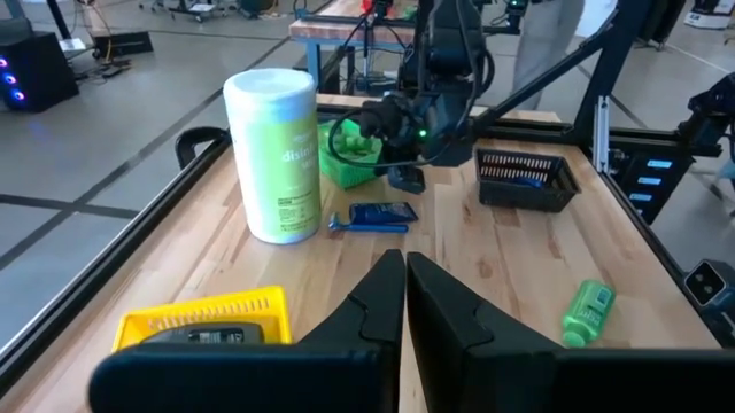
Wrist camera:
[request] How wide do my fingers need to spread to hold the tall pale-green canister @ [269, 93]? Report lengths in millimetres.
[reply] Roughly 99 mm.
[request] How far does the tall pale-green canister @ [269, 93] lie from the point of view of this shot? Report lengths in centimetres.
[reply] It's 40.6 cm away.
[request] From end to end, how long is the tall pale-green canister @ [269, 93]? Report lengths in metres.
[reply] It's 0.226 m long.
